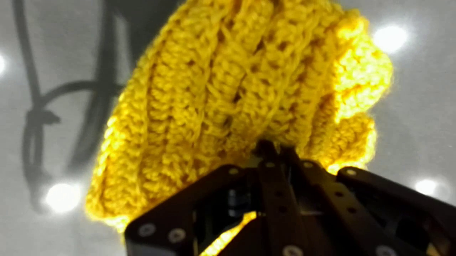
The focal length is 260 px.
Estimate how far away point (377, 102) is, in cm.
17.9
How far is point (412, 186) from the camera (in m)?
0.198
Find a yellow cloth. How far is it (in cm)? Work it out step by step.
Location: (268, 69)
Opposite edges: (107, 129), (383, 53)
Apparent span = √((383 − 107)² + (129 − 53)²) = 286 px
Real span ≈ 14.8 cm
Distance from the camera = focal length × real span ÷ apparent span = 260 × 14.8 ÷ 286 = 13.5 cm
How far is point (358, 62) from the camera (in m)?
0.136
